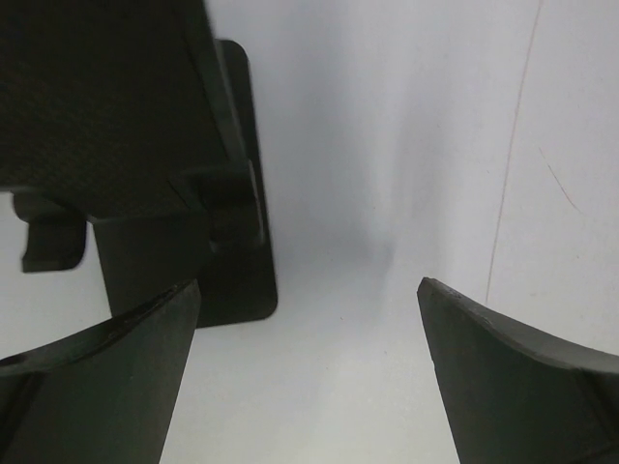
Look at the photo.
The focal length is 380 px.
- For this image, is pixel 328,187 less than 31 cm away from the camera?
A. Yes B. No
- A.
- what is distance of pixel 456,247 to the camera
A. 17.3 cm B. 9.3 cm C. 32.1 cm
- A.
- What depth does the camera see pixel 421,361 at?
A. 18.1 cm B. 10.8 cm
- A.
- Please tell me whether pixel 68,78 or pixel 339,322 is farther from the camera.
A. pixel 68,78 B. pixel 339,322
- B.
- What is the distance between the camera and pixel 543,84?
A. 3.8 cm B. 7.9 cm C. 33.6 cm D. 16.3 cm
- D.
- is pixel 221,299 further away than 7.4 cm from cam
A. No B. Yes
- B.
